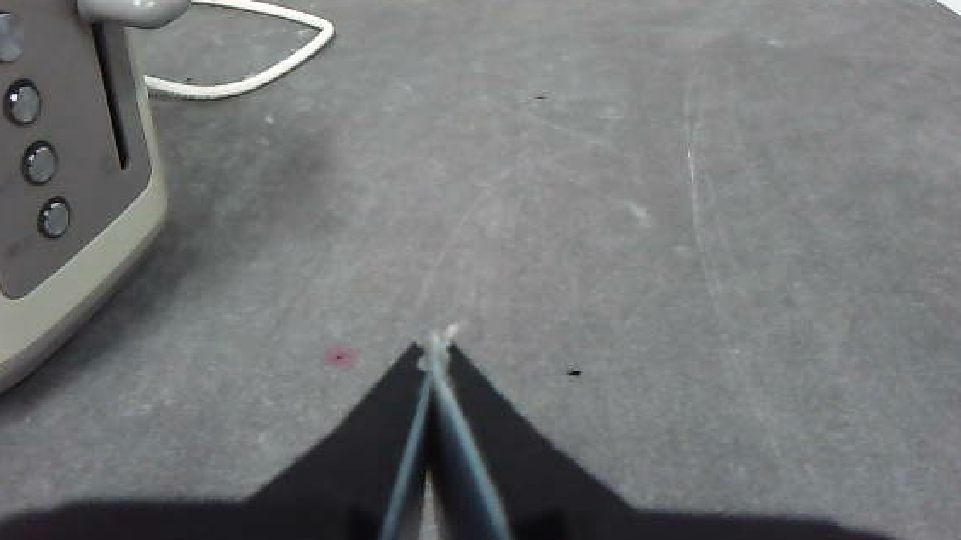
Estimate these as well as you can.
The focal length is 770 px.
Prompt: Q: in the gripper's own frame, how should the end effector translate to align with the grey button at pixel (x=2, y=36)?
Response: left: 12.5 centimetres, up: 3.9 centimetres

